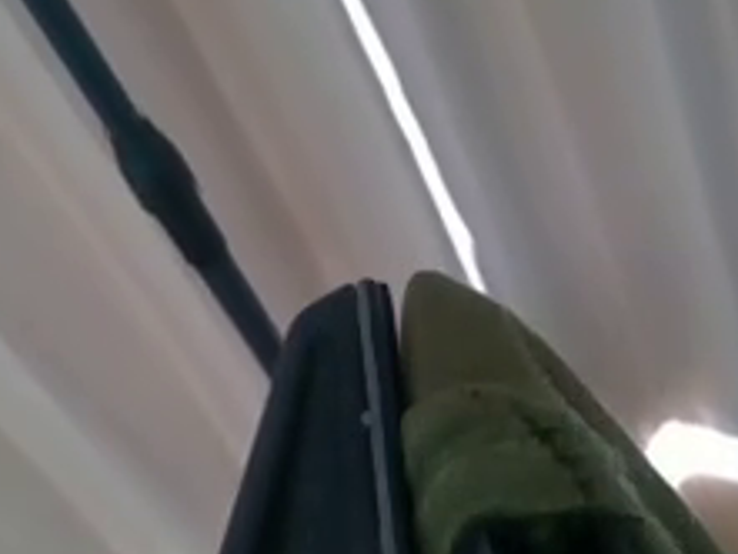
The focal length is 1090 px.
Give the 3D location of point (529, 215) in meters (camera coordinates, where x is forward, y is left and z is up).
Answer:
(0.997, -0.139, 0.055)

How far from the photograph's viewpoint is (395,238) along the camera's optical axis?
0.973m

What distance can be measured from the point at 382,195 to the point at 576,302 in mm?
255

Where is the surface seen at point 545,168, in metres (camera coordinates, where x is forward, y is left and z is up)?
(0.974, -0.149, 0.094)

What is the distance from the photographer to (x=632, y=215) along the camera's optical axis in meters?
1.019

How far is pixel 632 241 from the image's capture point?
104.2 centimetres

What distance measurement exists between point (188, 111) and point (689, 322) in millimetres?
541

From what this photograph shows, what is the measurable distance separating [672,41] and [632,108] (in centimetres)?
6.5

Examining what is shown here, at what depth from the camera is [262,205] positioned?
963mm

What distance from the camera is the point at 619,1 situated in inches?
33.70

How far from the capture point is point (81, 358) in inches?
39.53

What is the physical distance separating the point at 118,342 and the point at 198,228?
439 mm

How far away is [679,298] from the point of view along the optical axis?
1.089 m

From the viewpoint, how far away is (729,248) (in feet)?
3.416

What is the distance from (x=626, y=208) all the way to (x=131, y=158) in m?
0.560

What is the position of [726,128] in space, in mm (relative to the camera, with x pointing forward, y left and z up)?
(968, -299, 125)

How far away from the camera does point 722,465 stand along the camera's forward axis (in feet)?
4.149

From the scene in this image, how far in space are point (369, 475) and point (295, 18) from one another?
761 mm
